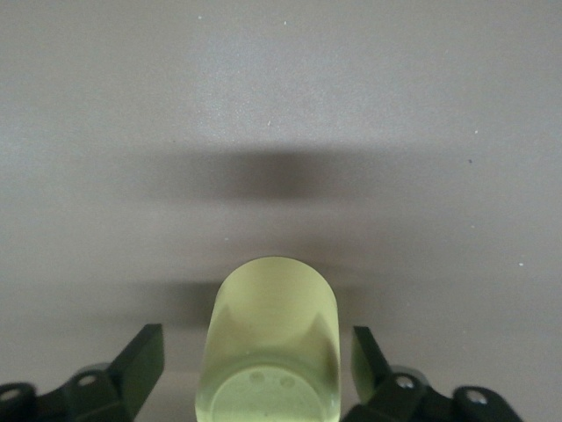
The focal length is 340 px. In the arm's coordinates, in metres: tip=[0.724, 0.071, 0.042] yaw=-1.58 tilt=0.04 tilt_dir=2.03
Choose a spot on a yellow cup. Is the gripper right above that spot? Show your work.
Yellow cup: at (268, 352)
Going straight down, the gripper lands at: (260, 336)
Gap right in the picture ~ 0.007 m
Gap up in the picture ~ 0.013 m, ignoring height (the point only appears below the landing spot because of the viewpoint)
Picture right, in the arm's axes = (cos(yaw), sin(yaw)) = (cos(-1.58), sin(-1.58)) = (-0.009, -1.000)
Picture up, in the arm's axes = (-sin(yaw), cos(yaw)) = (1.000, -0.009)
Move = gap right * picture right + gap up * picture up = 0.007 * (-0.009, -1.000) + 0.013 * (1.000, -0.009) = (0.013, -0.007) m
New position = tip + move = (0.724, 0.071) + (0.013, -0.007) = (0.737, 0.064) m
Distance to move = sqrt(0.013**2 + (-0.007)**2) = 0.015 m
Lined up (within 0.02 m)? 0.015 < 0.02, so yes
